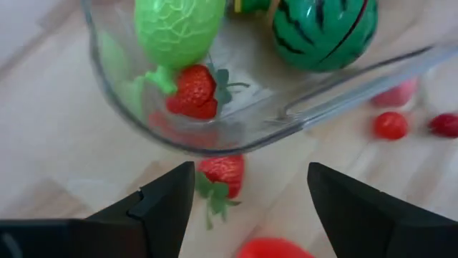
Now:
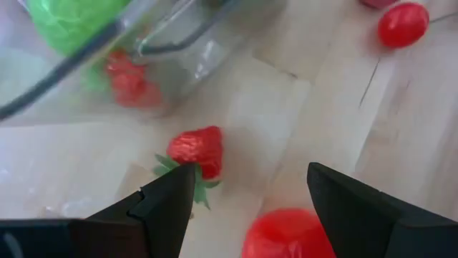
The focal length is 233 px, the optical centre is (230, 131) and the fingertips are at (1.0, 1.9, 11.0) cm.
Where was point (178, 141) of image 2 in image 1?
[217, 160]
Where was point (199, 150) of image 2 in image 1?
[234, 174]
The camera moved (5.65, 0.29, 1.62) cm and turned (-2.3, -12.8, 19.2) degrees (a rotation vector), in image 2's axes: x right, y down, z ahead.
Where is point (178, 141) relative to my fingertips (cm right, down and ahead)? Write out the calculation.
Same point in image 1: (217, 160)
Lens distortion: small
With the camera's turn undone = (217, 160) rotated by (2.3, 12.8, -19.2) degrees = (277, 145)
Parallax in x = 277 − 178 = 99 px
Pixels from centre = 277 − 230 = 47 px
Depth = (focal length × move right − pixels from centre × move ahead) ÷ parallax = (233 × 5.65 − 47 × 1.62) ÷ 99 = (1316.45 − 76.14) ÷ 99 = 1240.31 ÷ 99 = 12.5 cm
Right of the camera = (x − centre x) × depth ÷ focal length = (178 − 230) × 12.5 ÷ 233 = -2.8 cm
Down from the camera = (y − centre y) × depth ÷ focal length = (141 − 131) × 12.5 ÷ 233 = 0.5 cm
From the fingertips = (right, down, depth) − fingertips = (-2.8, 0.5, 12.5) − (1.0, 1.9, 11.0) = (-3.8, -1.4, 1.5) cm
Between the fingers? no
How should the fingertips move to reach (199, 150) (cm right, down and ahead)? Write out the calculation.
Same point in image 1: (234, 174)
Lens distortion: small
With the camera's turn undone = (234, 174) rotated by (2.3, 12.8, -19.2) degrees = (299, 153)
Parallax in x = 299 − 199 = 100 px
Pixels from centre = 299 − 230 = 69 px
Depth = (focal length × move right − pixels from centre × move ahead) ÷ parallax = (233 × 5.65 − 69 × 1.62) ÷ 100 = (1316.45 − 111.78) ÷ 100 = 1204.67 ÷ 100 = 12.0 cm
Right of the camera = (x − centre x) × depth ÷ focal length = (199 − 230) × 12.0 ÷ 233 = -1.6 cm
Down from the camera = (y − centre y) × depth ÷ focal length = (150 − 131) × 12.0 ÷ 233 = 1.0 cm
From the fingertips = (right, down, depth) − fingertips = (-1.6, 1.0, 12.0) − (1.0, 1.9, 11.0) = (-2.6, -0.9, 1.0) cm
Between the fingers? maybe
